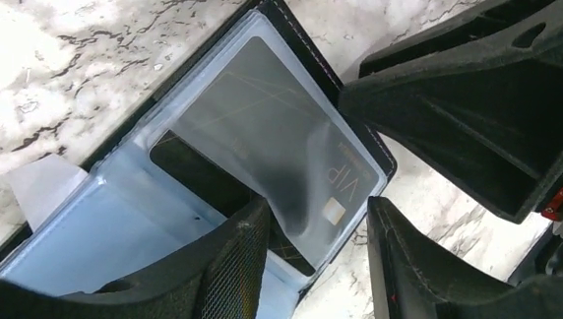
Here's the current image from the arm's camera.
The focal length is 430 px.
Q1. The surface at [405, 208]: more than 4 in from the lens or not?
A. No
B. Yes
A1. B. Yes

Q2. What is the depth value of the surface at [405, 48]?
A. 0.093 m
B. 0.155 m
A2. B. 0.155 m

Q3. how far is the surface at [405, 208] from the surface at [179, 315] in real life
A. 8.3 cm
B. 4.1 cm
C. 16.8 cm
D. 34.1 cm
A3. C. 16.8 cm

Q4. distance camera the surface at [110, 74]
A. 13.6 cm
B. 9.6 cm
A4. A. 13.6 cm

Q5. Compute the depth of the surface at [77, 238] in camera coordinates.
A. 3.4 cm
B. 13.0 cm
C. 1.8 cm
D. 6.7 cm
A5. B. 13.0 cm

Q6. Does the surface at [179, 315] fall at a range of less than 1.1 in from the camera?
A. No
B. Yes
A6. A. No

